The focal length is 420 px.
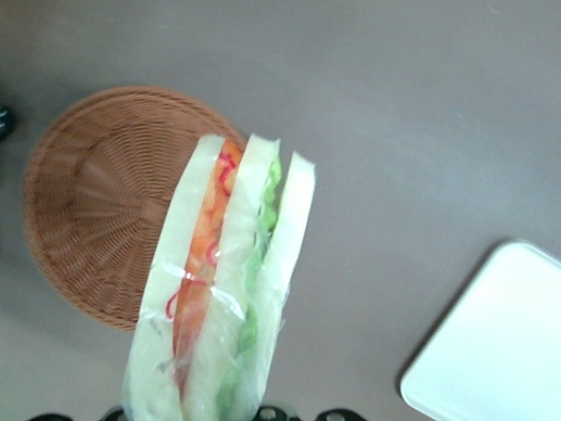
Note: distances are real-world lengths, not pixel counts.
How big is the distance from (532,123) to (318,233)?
28.6cm

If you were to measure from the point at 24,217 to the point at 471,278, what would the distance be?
0.558 m

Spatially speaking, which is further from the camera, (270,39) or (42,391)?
(42,391)

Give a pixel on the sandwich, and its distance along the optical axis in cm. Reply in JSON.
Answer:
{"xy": [224, 297], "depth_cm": 12.1}

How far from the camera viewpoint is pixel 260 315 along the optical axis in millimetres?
123

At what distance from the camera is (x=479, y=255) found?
54.2 cm

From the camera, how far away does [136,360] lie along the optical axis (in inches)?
4.38

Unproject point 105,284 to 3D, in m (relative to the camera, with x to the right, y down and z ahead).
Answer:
(-0.226, 0.096, 0.533)

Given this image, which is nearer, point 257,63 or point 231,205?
point 231,205

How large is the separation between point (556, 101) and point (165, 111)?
0.458 m

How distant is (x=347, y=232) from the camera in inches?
21.21

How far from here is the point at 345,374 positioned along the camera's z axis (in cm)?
57.5

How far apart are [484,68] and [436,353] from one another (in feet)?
1.189

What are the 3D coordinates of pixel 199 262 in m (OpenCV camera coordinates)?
(-0.024, 0.015, 0.125)

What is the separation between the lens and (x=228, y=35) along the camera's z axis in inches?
19.52

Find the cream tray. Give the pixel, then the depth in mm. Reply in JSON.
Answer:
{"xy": [522, 374], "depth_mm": 570}

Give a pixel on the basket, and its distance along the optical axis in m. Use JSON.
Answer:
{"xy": [104, 205], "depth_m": 0.524}

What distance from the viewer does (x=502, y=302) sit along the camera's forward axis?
1.806 ft

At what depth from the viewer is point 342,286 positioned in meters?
0.552

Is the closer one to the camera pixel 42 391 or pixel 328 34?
pixel 328 34
